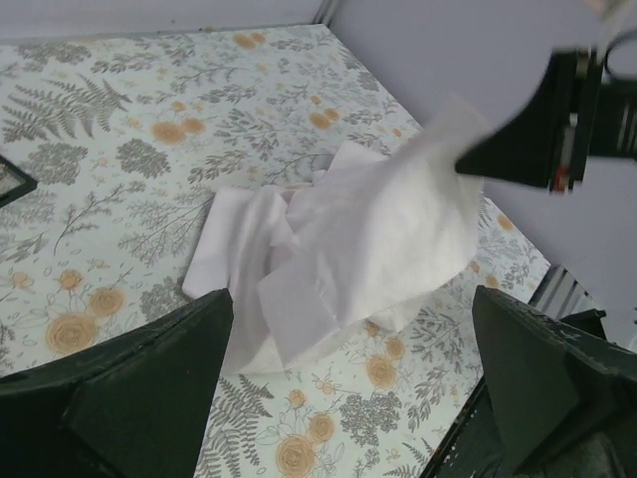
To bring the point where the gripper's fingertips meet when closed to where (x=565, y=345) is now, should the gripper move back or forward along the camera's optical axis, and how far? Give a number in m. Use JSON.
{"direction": "back", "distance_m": 0.063}

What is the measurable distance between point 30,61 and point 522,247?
0.818 m

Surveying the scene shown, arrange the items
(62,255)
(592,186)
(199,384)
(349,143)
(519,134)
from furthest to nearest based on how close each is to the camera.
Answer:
(592,186) → (349,143) → (62,255) → (519,134) → (199,384)

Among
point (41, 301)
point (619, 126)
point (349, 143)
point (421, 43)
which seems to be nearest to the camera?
point (619, 126)

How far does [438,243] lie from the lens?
1.147ft

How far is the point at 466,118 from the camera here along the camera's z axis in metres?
0.362

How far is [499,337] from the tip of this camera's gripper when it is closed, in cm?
5.1

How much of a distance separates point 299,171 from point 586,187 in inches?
20.89

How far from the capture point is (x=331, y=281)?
0.339 meters

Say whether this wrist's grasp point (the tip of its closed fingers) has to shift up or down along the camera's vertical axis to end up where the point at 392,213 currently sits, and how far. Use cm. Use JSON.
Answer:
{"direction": "up", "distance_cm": 4.1}

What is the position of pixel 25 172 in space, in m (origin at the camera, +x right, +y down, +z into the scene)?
(-0.295, -0.067, 0.460)

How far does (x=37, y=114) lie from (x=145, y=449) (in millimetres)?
543

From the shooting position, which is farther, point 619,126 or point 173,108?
point 173,108

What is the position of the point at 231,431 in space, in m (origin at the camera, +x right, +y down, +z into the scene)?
(-0.081, 0.182, 0.410)

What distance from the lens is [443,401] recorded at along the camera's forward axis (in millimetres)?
526

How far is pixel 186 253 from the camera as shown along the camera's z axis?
0.496 m

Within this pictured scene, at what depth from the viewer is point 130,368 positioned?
0.284 ft

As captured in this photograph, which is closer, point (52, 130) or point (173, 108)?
point (52, 130)

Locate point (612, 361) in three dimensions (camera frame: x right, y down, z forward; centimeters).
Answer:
(5.5, 2.3, 7.5)

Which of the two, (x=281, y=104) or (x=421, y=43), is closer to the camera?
(x=281, y=104)

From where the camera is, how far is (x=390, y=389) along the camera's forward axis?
0.505 meters

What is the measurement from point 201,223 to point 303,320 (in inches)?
9.53

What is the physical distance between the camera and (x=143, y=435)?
92 millimetres

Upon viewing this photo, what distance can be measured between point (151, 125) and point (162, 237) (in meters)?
0.173

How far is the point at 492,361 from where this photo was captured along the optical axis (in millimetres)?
123

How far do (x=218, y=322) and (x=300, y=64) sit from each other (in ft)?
2.499

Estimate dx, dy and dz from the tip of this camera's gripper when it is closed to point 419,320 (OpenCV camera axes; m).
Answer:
(0.129, 0.093, 0.437)
